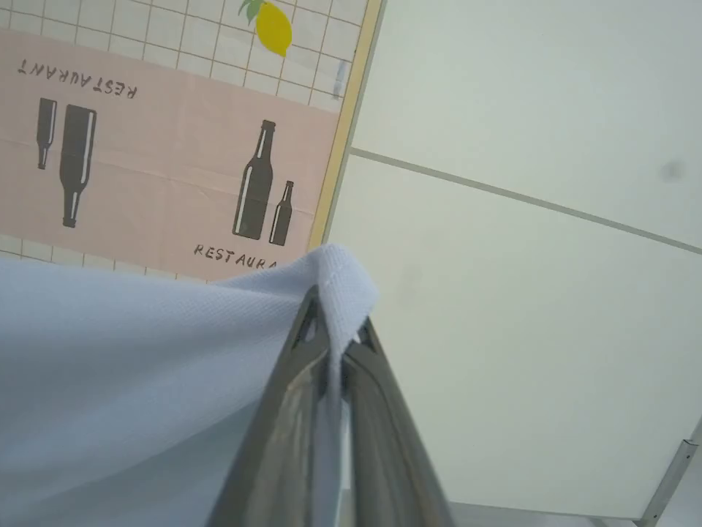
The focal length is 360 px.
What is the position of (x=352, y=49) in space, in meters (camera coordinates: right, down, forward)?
(0.003, -0.333, 0.556)

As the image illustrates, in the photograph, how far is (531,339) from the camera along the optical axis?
83.1 cm

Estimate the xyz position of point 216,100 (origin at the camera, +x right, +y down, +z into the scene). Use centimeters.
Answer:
(-20.6, -25.2, 53.7)

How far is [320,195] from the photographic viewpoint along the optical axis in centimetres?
59.6

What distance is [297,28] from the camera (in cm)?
53.4

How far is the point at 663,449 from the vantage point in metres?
0.993

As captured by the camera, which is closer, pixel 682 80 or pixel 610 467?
pixel 682 80

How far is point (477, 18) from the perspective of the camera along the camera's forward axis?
2.045ft

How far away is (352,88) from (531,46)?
34.6 centimetres

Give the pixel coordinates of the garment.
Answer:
[73, 351]

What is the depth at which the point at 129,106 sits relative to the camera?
516 millimetres

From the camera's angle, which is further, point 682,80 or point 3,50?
point 682,80

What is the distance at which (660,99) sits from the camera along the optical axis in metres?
0.721

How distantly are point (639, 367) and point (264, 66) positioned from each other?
41.53 inches

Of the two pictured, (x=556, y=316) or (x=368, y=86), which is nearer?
(x=368, y=86)

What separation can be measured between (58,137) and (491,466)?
1130 mm

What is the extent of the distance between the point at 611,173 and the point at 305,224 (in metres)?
0.618

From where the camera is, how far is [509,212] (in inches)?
28.92
